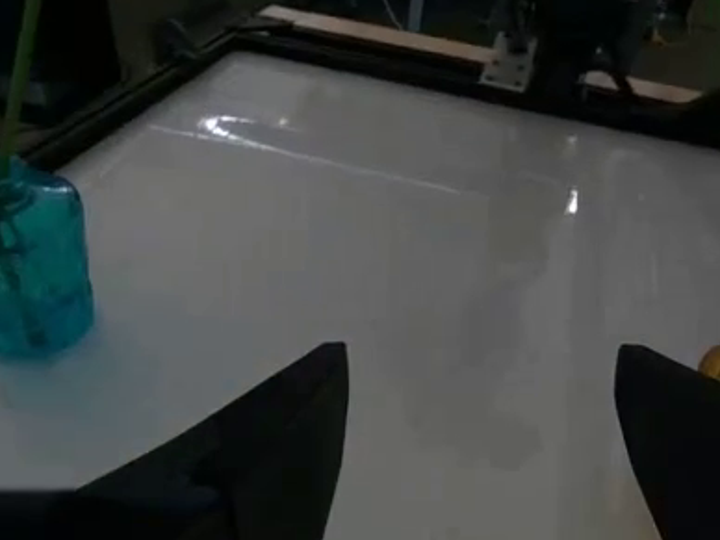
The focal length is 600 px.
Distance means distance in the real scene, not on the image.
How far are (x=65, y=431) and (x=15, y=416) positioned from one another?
0.027m

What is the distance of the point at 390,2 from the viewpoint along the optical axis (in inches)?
134.81

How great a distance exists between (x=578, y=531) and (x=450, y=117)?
44.8 cm

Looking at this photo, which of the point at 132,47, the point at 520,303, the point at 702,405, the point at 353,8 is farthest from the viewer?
the point at 353,8

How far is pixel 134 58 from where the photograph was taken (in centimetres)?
282.9

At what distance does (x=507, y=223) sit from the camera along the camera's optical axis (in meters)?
0.470

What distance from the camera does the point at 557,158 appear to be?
56.4 cm

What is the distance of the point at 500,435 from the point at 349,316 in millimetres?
119

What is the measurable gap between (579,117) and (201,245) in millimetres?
433

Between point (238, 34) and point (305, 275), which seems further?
point (238, 34)

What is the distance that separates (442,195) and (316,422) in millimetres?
426

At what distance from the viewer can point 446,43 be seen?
2.640ft

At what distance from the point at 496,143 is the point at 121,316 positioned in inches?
14.80

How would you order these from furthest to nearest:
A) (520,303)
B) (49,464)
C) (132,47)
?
(132,47), (520,303), (49,464)

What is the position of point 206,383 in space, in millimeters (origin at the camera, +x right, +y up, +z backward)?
(-80, -60, -332)

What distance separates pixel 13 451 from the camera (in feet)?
0.969

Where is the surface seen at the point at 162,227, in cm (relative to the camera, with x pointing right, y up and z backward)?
(-13.6, 3.0, -43.9)

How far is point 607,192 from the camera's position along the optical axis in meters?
0.522

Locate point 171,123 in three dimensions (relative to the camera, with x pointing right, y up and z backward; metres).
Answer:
(-0.167, 0.132, -0.564)

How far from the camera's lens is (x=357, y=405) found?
32.4 cm

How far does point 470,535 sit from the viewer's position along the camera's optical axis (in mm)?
267

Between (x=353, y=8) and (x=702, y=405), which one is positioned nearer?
(x=702, y=405)

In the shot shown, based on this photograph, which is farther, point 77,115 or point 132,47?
point 132,47
